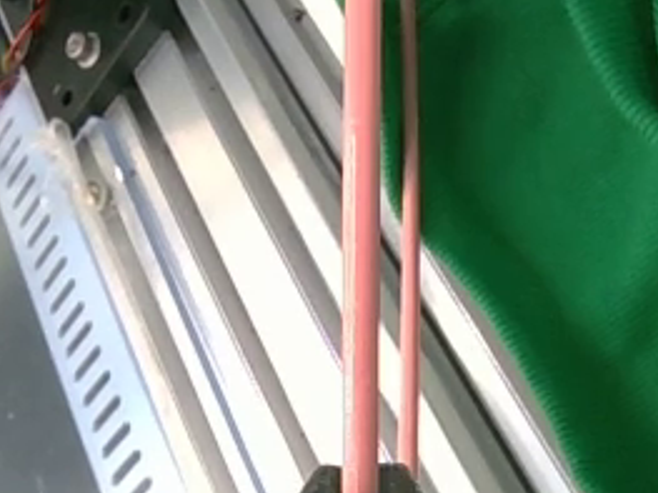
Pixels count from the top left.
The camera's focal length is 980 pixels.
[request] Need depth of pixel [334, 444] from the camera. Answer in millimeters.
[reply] 267 mm
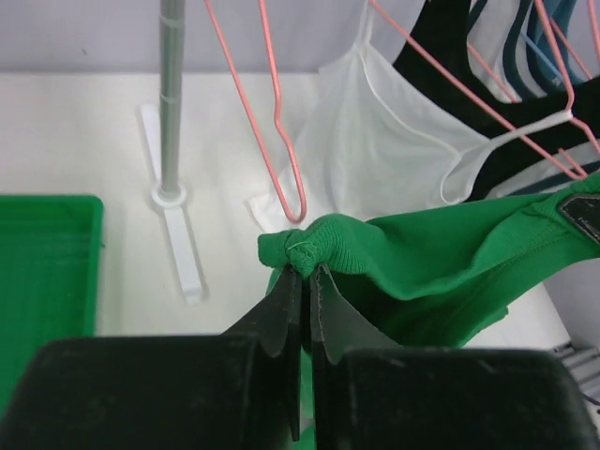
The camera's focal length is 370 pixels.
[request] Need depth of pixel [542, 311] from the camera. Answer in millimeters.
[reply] 752 mm
